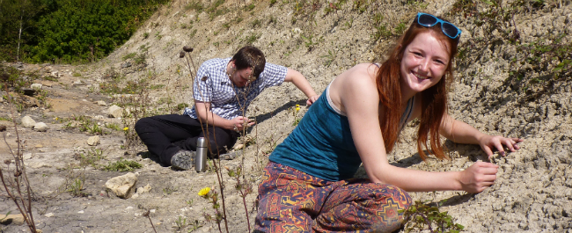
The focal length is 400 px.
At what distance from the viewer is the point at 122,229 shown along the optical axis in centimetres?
273

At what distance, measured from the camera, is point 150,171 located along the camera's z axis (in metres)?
3.95

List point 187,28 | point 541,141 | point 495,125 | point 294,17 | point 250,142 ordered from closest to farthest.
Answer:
1. point 541,141
2. point 495,125
3. point 250,142
4. point 294,17
5. point 187,28

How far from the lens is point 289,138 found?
2.45m

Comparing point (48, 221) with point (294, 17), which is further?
point (294, 17)

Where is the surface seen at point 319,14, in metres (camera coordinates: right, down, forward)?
(0.54, -1.64, 6.36)

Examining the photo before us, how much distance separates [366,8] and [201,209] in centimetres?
370

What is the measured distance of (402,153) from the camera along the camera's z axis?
306 centimetres

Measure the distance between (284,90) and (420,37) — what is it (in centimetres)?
339

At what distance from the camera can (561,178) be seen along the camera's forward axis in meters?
1.91

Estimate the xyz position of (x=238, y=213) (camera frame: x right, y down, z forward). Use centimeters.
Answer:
(-35, 71, 290)

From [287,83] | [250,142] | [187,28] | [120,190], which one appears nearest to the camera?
[120,190]

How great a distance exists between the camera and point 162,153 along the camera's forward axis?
4086mm

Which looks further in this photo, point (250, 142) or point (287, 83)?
point (287, 83)

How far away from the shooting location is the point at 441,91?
2.19 m

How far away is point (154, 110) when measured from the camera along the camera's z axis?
632 centimetres

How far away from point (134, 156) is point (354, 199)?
3158mm

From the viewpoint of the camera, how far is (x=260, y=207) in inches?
83.8

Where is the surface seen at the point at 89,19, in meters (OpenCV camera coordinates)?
(-6.36, -3.13, 12.80)

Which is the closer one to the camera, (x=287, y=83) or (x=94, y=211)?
(x=94, y=211)

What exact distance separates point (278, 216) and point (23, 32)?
16.5m

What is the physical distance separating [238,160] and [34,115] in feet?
11.9

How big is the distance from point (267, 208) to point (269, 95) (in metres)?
3.40
